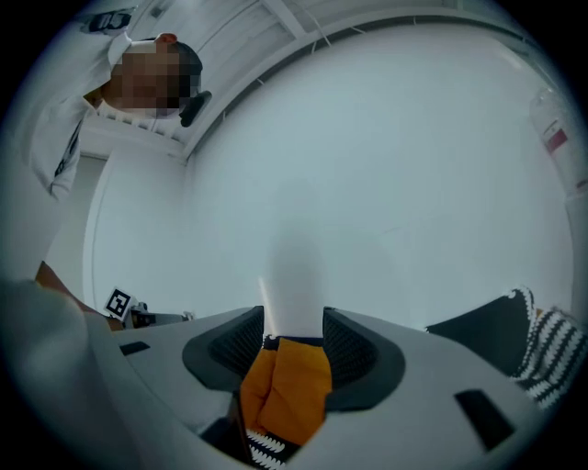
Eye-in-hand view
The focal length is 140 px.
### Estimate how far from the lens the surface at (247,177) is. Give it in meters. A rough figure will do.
0.87 m

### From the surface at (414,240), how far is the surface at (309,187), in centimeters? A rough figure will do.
49 cm

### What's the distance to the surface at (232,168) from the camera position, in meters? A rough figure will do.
0.99 m

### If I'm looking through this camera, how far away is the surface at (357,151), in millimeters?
511 mm

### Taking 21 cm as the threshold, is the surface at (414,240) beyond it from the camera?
yes

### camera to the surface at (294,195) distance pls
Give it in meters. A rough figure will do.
0.67 m

